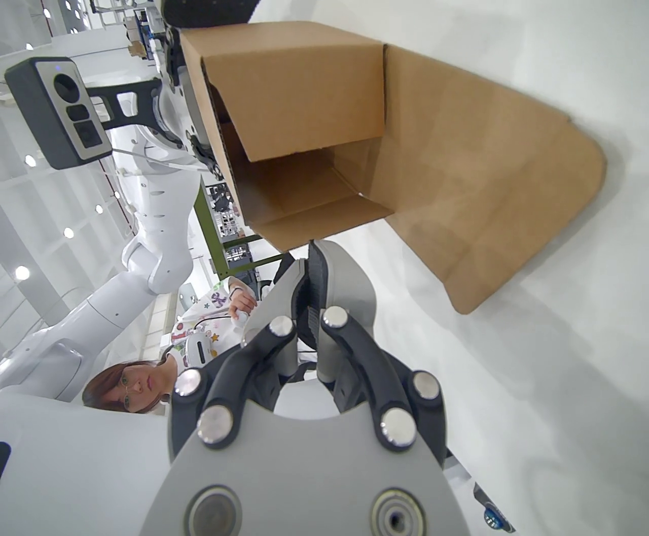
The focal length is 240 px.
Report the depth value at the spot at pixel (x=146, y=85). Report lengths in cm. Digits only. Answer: 19.0
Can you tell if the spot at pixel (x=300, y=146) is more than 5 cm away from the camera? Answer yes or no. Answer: Yes
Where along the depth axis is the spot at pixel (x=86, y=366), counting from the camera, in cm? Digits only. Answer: 41.8
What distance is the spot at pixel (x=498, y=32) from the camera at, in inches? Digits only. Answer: 2.4
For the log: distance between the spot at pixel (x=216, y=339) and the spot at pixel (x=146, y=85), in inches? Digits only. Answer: 30.3
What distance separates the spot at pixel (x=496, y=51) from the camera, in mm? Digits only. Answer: 63
